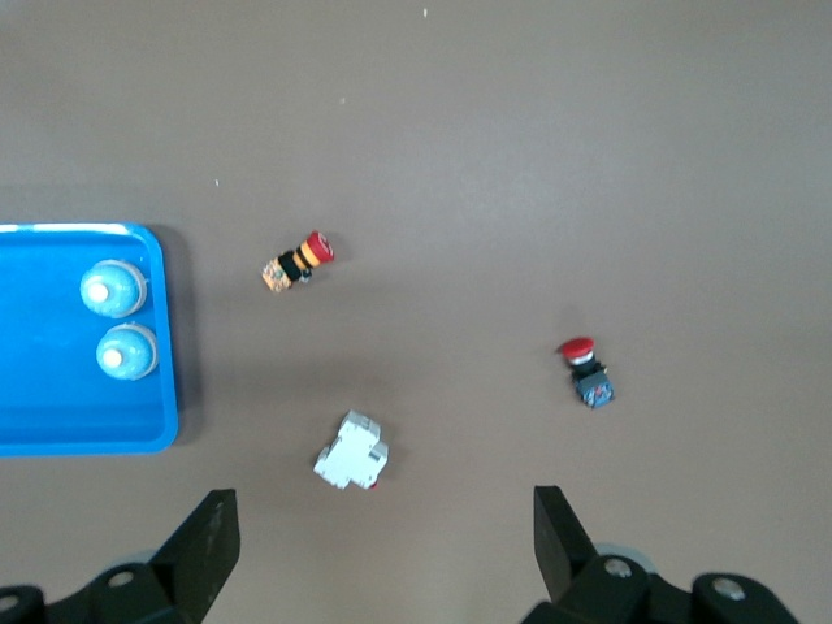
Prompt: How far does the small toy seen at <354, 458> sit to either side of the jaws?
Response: To line the gripper up with the small toy seen at <354, 458>, it needs to move 6.0 centimeters left.

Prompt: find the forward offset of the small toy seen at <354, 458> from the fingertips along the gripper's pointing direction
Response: The along-axis distance from the fingertips to the small toy seen at <354, 458> works out to 40.1 centimeters.

